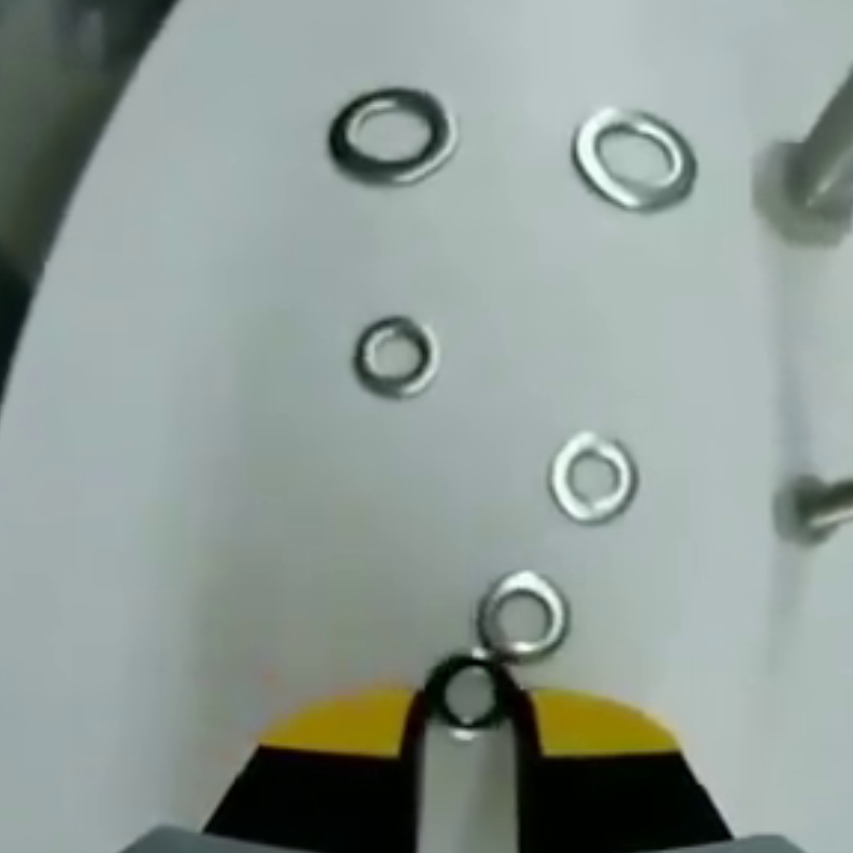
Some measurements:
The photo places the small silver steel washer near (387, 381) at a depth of 140 mm.
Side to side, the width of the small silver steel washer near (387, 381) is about 19 mm.
